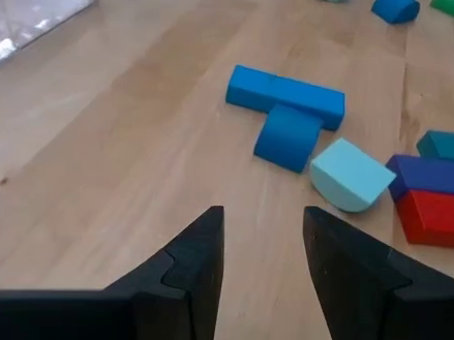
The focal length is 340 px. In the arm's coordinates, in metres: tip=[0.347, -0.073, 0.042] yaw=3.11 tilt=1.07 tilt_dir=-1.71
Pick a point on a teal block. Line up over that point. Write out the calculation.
Teal block: at (350, 178)
Spot straight below the gripper: (231, 282)
Error right in the picture ≈ 0.056 m
Error up in the picture ≈ 0.049 m
Picture right, in the arm's axes = (cos(yaw), sin(yaw)) = (cos(3.11), sin(3.11)) = (-1.000, 0.032)
Picture up, in the arm's axes = (-sin(yaw), cos(yaw)) = (-0.032, -1.000)
Move = error right · picture right + error up · picture up = 0.056 · (-1.000, 0.032) + 0.049 · (-0.032, -1.000) = (-0.058, -0.047) m
Goal = tip + move = (0.347, -0.073) + (-0.058, -0.047) = (0.289, -0.120) m
Length of the move = √((-0.058)² + (-0.047)²) = 0.075 m
Lined up before the move (within 0.02 m)? 0.075 ≥ 0.02, so no
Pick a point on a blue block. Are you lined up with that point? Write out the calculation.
Blue block: at (288, 137)
Spot straight below the gripper: (231, 282)
Error right in the picture ≈ 0.027 m
Error up in the picture ≈ 0.074 m
Picture right, in the arm's axes = (cos(yaw), sin(yaw)) = (cos(3.11), sin(3.11)) = (-1.000, 0.032)
Picture up, in the arm's axes = (-sin(yaw), cos(yaw)) = (-0.032, -1.000)
Move = error right · picture right + error up · picture up = 0.027 · (-1.000, 0.032) + 0.074 · (-0.032, -1.000) = (-0.029, -0.073) m
Goal = tip + move = (0.347, -0.073) + (-0.029, -0.073) = (0.318, -0.146) m
Length of the move = √((-0.029)² + (-0.073)²) = 0.079 m
Lined up (within 0.02 m)? 0.079 ≥ 0.02, so no
